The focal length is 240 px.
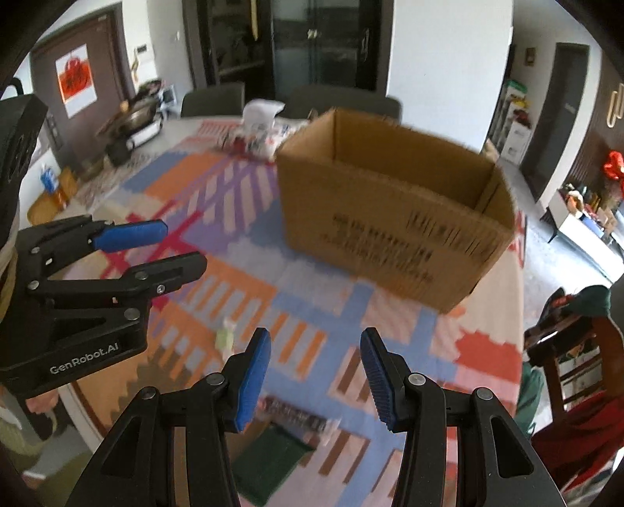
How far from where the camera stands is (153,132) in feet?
2.179

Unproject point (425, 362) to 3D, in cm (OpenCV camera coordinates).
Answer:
(12.1, 10.4, 23.2)

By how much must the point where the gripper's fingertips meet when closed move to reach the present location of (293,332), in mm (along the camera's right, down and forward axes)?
(-25, 34, 129)

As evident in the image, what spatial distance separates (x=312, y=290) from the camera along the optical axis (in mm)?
290

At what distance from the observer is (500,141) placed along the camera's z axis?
2.334 m

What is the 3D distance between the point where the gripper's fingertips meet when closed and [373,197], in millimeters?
125

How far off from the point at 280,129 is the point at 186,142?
36.7cm

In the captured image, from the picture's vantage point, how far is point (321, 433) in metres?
0.180

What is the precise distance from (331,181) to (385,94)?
4.130ft

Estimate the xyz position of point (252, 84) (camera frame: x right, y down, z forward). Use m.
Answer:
(-0.673, -1.973, 1.958)

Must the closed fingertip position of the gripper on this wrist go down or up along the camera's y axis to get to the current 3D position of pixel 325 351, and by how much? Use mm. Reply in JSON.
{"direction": "down", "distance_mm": 52}

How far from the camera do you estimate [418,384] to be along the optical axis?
0.072m

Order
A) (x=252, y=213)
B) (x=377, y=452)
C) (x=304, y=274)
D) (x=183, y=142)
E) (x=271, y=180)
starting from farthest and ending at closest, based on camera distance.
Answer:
1. (x=183, y=142)
2. (x=271, y=180)
3. (x=252, y=213)
4. (x=304, y=274)
5. (x=377, y=452)

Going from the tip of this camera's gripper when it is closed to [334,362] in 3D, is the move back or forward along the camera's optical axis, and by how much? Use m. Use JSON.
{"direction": "forward", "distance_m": 0.108}

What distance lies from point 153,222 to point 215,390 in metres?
0.139

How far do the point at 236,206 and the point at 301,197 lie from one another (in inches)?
7.62

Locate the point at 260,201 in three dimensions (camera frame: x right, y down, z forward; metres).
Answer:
(-0.094, -0.115, 0.393)

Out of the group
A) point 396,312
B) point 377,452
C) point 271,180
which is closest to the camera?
point 377,452

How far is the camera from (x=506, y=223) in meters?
0.168

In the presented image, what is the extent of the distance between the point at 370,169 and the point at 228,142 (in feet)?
1.174

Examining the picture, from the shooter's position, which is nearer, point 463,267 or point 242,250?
point 463,267

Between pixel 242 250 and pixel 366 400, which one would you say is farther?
pixel 242 250

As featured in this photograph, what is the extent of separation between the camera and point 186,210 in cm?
39.0

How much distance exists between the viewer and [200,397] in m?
0.064

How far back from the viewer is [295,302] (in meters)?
0.281

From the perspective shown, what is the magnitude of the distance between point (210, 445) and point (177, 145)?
32.02 inches
